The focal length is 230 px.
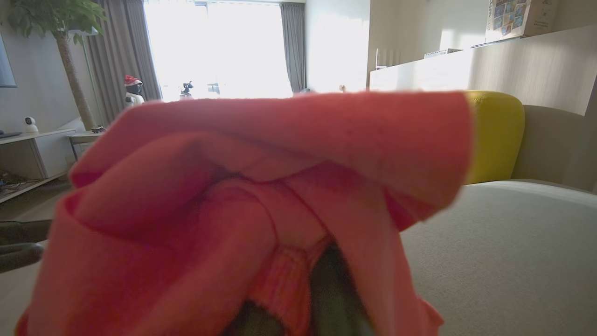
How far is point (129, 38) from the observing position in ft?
10.326

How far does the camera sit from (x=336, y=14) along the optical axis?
2.669 metres

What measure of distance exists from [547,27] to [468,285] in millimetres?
1222

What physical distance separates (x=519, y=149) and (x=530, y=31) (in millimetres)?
523

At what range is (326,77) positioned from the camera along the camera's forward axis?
309.1 centimetres

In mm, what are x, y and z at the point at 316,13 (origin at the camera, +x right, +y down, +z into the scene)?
(280, -2216, 3283)

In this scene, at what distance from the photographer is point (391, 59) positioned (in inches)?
82.77

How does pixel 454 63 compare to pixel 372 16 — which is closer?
pixel 454 63

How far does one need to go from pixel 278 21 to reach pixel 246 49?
702mm

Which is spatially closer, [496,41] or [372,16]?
[496,41]

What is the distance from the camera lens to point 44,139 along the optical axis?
5.605ft

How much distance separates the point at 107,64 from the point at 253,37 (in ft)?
6.994

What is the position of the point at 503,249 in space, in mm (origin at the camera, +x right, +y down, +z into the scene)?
(394, 156, 431)

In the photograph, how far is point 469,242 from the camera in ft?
1.497

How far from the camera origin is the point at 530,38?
0.828 metres

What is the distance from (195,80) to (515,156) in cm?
411.5

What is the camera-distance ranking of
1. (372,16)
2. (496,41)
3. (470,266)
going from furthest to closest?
(372,16) > (496,41) > (470,266)

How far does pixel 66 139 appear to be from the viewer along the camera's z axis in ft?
6.293

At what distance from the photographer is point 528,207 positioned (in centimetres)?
57.8

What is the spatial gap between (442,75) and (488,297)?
1.282 metres

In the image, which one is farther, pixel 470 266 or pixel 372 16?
pixel 372 16

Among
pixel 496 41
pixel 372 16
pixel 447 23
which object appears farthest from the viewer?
pixel 372 16

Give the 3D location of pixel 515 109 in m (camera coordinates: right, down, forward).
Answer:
(0.761, -0.203, 0.783)
